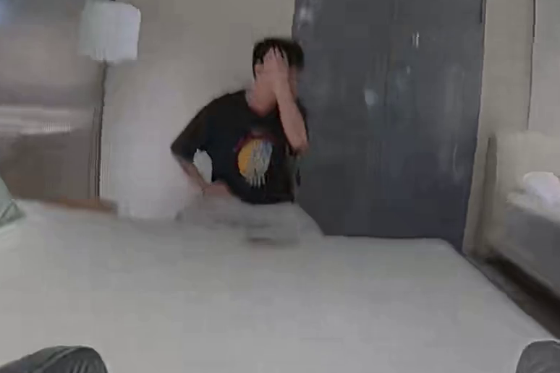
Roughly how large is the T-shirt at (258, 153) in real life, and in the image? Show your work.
Physical span ≈ 49.7 cm
Edges: (197, 113), (295, 178)
Apparent span = √((295 - 197)² + (178 - 113)²) = 118 px
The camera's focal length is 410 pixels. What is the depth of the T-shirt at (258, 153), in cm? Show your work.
Depth = focal length × physical span / apparent span = 410 × 49.7 / 118 = 172.7 cm
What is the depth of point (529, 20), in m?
2.934
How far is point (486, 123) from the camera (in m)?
2.985
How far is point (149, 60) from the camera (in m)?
2.740
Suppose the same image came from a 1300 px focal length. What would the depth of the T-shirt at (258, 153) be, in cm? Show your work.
Depth = focal length × physical span / apparent span = 1300 × 49.7 / 118 = 547.5 cm
